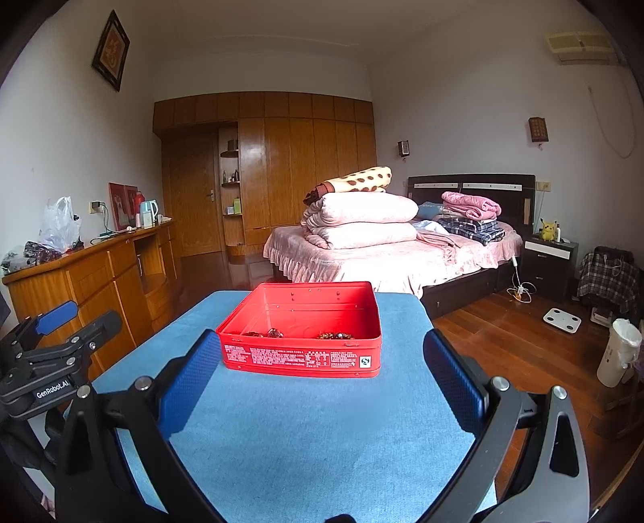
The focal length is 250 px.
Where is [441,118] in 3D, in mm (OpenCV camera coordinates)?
(1512, -1845, 2492)

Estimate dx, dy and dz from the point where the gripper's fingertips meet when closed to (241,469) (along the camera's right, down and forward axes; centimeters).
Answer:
(-8.5, 17.6, 4.9)

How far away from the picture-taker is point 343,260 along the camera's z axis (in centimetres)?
119.0

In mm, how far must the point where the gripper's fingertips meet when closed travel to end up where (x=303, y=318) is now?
400

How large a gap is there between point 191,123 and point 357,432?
3900 mm

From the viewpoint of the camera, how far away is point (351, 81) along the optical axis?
3.438 m

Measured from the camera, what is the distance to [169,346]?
1.312 ft

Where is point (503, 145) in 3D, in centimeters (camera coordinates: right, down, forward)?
(186.3, -121.5, 182.4)

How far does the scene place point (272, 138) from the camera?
10.767 feet

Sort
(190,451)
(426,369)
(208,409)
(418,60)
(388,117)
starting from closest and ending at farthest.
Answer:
(190,451) < (208,409) < (426,369) < (418,60) < (388,117)

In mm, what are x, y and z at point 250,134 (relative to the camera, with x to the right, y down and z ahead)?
(-1057, -1891, 3151)

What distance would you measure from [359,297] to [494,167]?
2518 mm

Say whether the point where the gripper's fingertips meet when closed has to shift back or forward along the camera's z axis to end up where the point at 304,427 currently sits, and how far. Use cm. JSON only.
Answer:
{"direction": "forward", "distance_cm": 11.3}

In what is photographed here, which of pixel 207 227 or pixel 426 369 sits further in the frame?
pixel 207 227

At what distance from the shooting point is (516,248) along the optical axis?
165.8 cm

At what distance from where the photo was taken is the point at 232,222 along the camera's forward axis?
3.602 m

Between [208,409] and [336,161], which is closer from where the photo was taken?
[208,409]

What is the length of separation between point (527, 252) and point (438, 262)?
1.064 metres

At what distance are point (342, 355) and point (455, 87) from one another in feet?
10.853

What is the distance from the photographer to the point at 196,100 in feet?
8.845

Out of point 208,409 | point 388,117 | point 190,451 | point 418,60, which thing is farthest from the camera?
point 388,117

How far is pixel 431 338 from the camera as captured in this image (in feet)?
0.320

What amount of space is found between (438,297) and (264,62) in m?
4.041

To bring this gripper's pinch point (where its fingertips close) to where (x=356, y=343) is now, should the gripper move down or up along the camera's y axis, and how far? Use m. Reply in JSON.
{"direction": "down", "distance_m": 0.069}

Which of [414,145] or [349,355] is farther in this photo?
[414,145]

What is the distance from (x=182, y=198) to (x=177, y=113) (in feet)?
4.592

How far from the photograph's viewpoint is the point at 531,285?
1.504m
